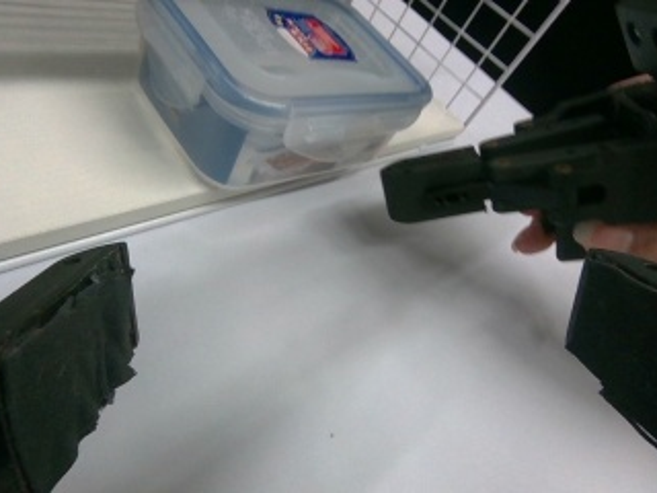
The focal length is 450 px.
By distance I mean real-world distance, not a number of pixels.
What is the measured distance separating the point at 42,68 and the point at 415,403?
0.212 meters

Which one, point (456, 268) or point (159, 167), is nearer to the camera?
point (159, 167)

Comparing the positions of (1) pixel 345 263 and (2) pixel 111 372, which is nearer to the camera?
(2) pixel 111 372

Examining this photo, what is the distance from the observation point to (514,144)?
188 mm

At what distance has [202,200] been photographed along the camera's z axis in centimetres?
18.9

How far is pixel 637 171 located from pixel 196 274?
16.0 centimetres

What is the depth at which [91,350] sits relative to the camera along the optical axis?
0.071m

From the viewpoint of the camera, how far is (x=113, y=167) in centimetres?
17.1

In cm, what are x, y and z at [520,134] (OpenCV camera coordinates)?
(8.1, -4.7, 19.1)

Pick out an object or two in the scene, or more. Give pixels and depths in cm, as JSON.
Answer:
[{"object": "box", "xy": [286, 83], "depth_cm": 16.9}]

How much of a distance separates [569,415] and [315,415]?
14.0cm

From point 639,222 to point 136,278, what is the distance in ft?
0.588

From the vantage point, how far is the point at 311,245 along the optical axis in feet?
0.702

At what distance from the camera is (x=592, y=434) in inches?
8.73

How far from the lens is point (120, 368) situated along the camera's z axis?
7.9 cm

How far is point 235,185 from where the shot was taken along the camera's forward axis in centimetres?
18.5

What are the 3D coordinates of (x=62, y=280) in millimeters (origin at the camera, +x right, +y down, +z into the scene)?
(-42, 5, 68)

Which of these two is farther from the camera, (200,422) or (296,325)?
(296,325)
